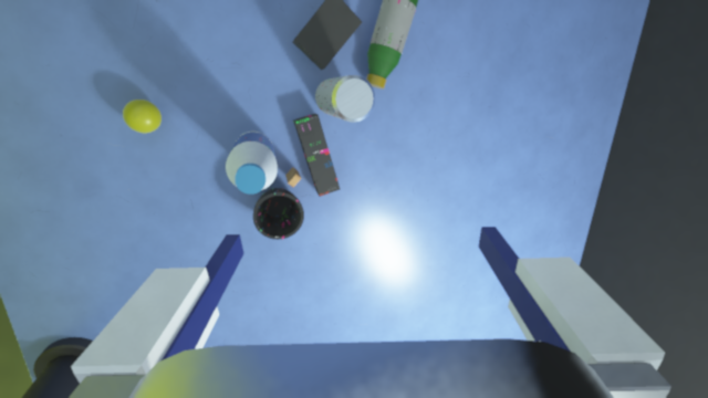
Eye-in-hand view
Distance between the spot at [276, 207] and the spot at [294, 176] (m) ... 0.084 metres
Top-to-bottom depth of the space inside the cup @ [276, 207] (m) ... 0.057 metres
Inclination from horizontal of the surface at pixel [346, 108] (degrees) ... 2 degrees
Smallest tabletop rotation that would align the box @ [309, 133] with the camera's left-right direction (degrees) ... 75 degrees
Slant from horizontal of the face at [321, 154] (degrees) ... 0 degrees
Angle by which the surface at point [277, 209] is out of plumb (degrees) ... 90 degrees
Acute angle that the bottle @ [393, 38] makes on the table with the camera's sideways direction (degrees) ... 72 degrees
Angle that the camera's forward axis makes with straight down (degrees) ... 24 degrees
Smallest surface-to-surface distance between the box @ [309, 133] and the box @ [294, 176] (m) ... 0.017 metres
